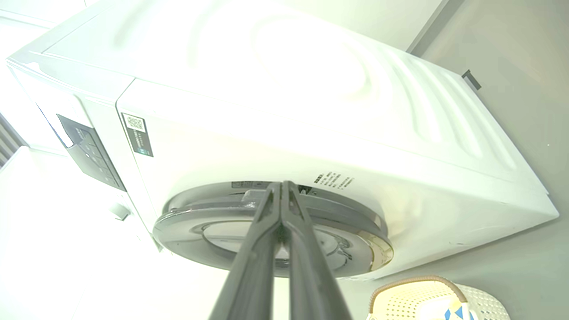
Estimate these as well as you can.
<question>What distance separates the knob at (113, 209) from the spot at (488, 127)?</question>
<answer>77.9 cm.</answer>
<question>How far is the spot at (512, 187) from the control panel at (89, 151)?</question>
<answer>63.5 cm.</answer>
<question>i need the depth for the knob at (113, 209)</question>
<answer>40.8 cm.</answer>
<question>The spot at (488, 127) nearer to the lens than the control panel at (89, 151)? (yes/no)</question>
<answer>No.</answer>
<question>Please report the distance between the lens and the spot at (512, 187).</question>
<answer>35.0 cm.</answer>
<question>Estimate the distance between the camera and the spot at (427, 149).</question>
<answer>33.3 cm.</answer>
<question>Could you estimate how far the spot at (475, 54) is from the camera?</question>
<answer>61.0 cm.</answer>
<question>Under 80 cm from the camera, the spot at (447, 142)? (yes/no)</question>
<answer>Yes.</answer>
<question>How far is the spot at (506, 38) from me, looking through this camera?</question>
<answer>53.5 cm.</answer>
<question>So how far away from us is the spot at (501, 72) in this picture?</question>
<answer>53.0 cm.</answer>
